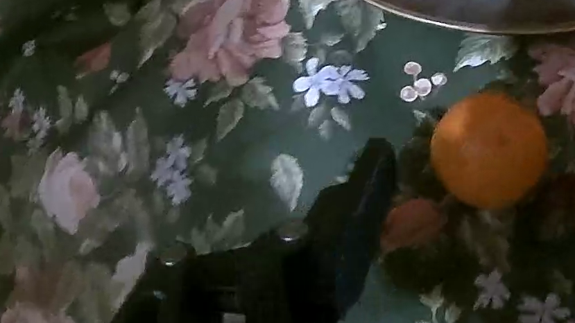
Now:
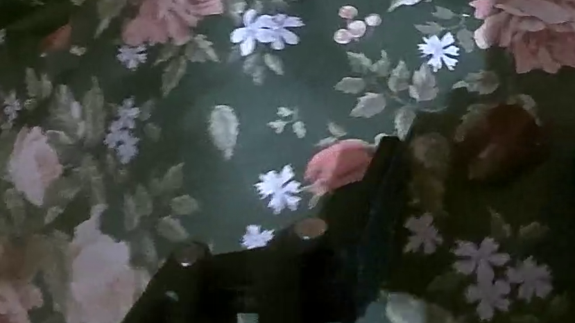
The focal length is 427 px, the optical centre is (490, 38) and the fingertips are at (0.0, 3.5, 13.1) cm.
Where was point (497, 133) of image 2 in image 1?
[559, 199]
